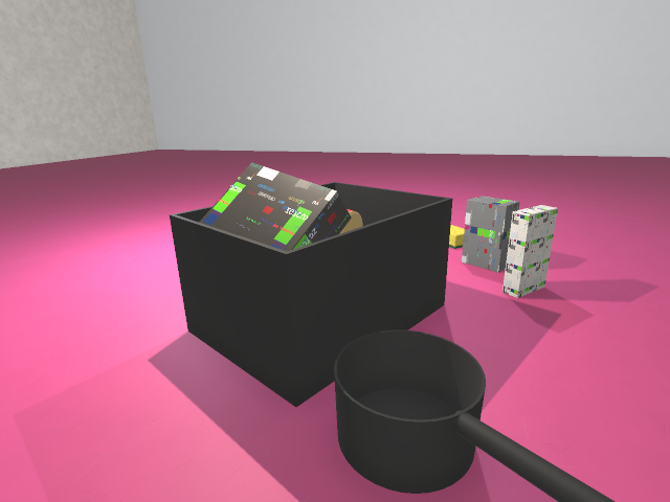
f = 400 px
the spot at pixel (x=500, y=258) distance from viewpoint ... 0.954m
deeper object, the pot at (x=427, y=391) vs the spot at pixel (x=546, y=218) ... The spot at pixel (x=546, y=218)
closer to camera (the spot at pixel (x=173, y=275) vs the box at (x=277, y=209)) ... The box at (x=277, y=209)
the spot at pixel (x=209, y=438) distance from viewpoint ... 0.489m
the pot at (x=427, y=391) to the spot at pixel (x=209, y=438) straight line ... 0.291m
lens-to-spot at pixel (x=271, y=203) distance ... 0.611m
